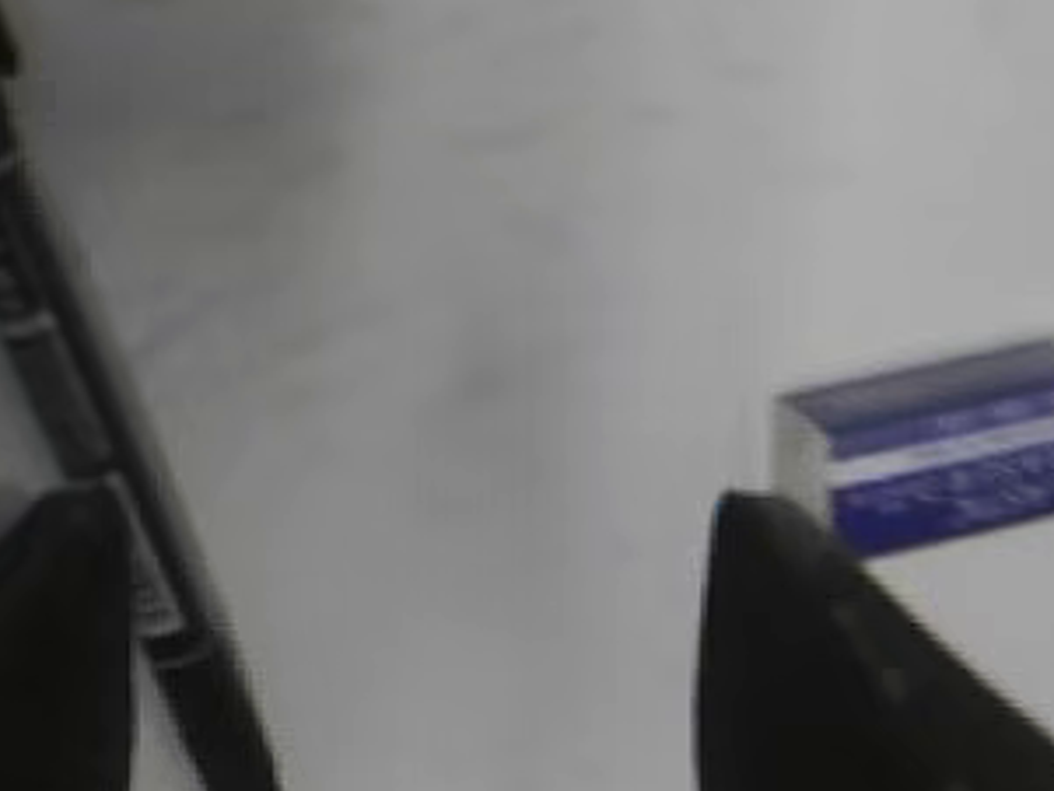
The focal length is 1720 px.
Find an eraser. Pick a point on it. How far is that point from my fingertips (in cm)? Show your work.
Where the fingertips would meet: pixel (418, 665), depth ≈ 12.0 cm
Eraser: pixel (964, 446), depth ≈ 22.6 cm
Forward = object depth − fingertip depth = 22.6 − 12.0 = 10.6 cm
Right of the fingertips ≈ 7.4 cm
Down from the fingertips ≈ 0.3 cm
Straight-line distance = √(forward² + right² + down²) = √(10.6² + 7.4² + 0.3²) = 12.9 cm
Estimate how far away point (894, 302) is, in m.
0.229
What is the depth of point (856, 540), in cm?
22.5
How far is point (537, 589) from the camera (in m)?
0.222
